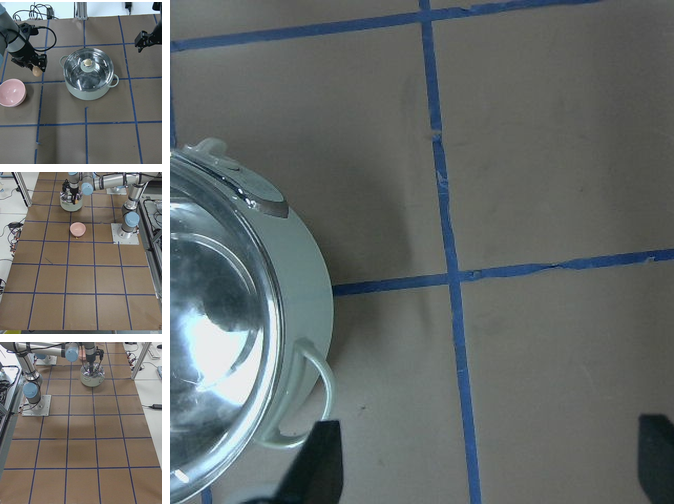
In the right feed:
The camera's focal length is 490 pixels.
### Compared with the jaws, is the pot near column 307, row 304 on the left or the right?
My answer: left.

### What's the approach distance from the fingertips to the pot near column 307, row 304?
The pot near column 307, row 304: 191 millimeters.

